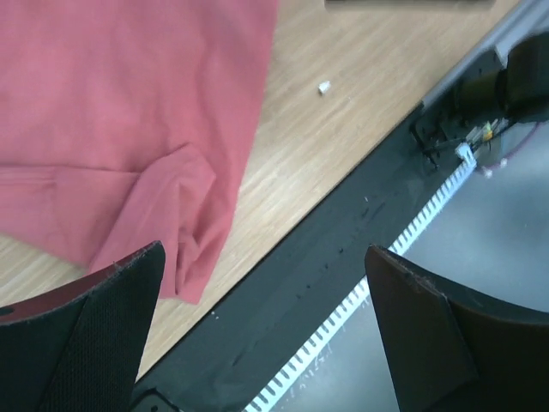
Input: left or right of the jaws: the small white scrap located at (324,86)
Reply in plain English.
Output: Right.
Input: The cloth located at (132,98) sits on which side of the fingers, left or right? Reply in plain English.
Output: That's left.
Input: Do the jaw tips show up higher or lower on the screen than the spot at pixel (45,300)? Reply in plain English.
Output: The jaw tips are higher in the photo.
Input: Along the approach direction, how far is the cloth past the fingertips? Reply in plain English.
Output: Approximately 19.0 centimetres.
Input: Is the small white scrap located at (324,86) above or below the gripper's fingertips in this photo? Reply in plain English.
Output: In the photo, the small white scrap located at (324,86) is above the gripper's fingertips.
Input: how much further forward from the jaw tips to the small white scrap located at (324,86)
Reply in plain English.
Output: 26.9 centimetres in the pointing direction.
